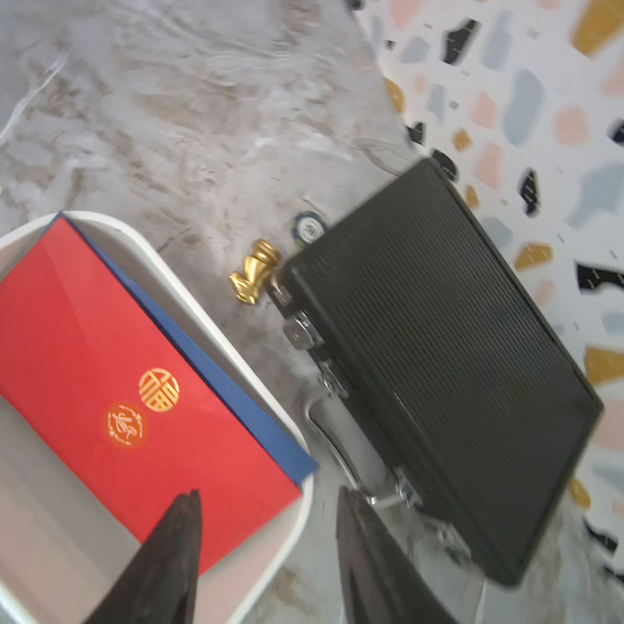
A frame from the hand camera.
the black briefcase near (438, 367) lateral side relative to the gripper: Right
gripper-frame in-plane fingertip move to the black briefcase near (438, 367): 136 millimeters right, 80 millimeters down
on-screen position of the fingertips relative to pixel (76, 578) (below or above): Above
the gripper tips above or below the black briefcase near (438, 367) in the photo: Below
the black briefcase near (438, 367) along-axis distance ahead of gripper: 176 millimeters
